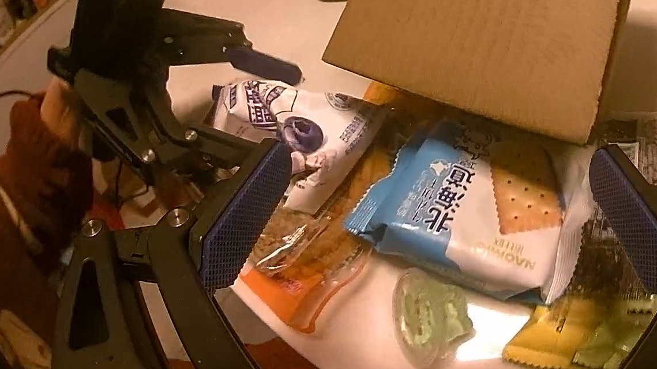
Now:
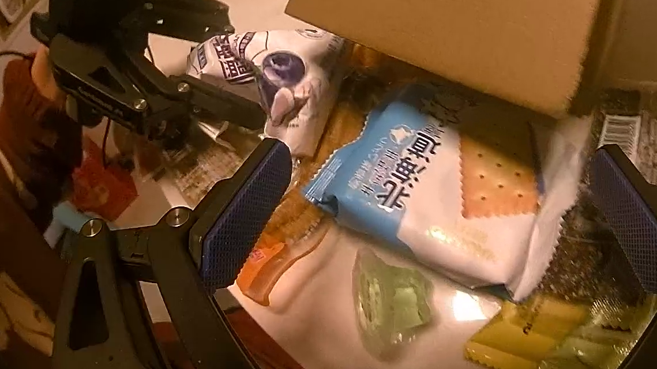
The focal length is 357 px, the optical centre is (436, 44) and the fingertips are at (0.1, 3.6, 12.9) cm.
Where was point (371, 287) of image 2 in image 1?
[421, 304]
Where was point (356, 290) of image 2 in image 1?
[398, 311]
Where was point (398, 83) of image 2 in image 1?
[420, 124]
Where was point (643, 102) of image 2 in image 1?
[640, 130]
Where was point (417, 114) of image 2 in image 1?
[451, 149]
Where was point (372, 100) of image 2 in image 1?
[399, 140]
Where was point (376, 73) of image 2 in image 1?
[397, 117]
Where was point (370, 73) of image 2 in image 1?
[391, 114]
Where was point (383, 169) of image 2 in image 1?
[427, 198]
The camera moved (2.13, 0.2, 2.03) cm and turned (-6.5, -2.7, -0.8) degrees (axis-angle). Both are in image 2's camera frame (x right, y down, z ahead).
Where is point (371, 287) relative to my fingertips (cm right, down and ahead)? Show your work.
In image 1: (421, 304)
Lens distortion: too large to triangulate
Depth ≈ 11.0 cm
Right of the camera ≈ -2.5 cm
Down from the camera ≈ 9.2 cm
From the fingertips = (right, down, depth) - fingertips = (-2.5, 9.2, 11.0) - (0.1, 3.6, 12.9) = (-2.6, 5.6, -1.9) cm
Between the fingers? no
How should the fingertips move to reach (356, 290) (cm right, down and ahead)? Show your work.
In image 1: (398, 311)
Lens distortion: too large to triangulate
Depth ≈ 12.3 cm
Right of the camera ≈ -3.4 cm
Down from the camera ≈ 10.6 cm
From the fingertips = (right, down, depth) - fingertips = (-3.4, 10.6, 12.3) - (0.1, 3.6, 12.9) = (-3.5, 7.0, -0.6) cm
Between the fingers? no
